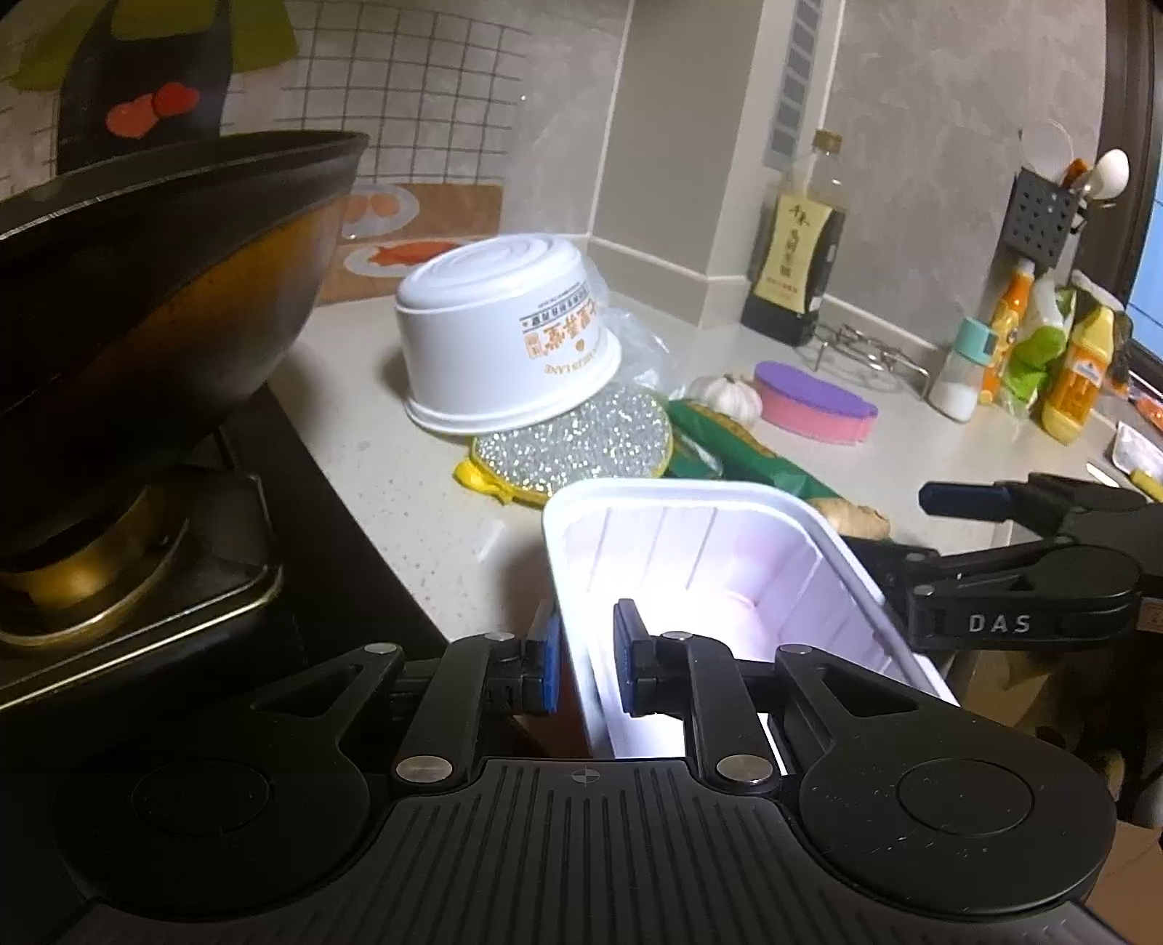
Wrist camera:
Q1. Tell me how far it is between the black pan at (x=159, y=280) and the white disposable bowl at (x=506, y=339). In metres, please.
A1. 0.199 metres

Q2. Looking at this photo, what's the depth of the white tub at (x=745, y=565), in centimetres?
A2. 21.3 centimetres

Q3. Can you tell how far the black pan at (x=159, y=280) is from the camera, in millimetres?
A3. 84 millimetres

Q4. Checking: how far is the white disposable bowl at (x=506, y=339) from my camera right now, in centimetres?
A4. 27.4 centimetres

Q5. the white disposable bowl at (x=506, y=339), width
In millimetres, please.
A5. 114 millimetres

